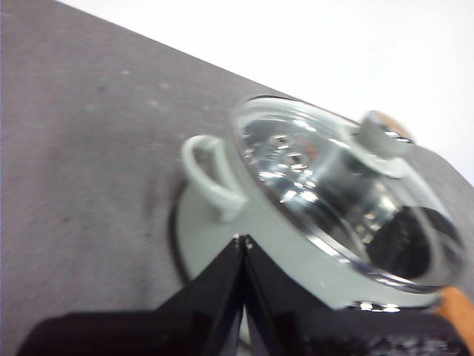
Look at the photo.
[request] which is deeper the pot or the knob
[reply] The pot.
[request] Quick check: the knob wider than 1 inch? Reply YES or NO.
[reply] YES.
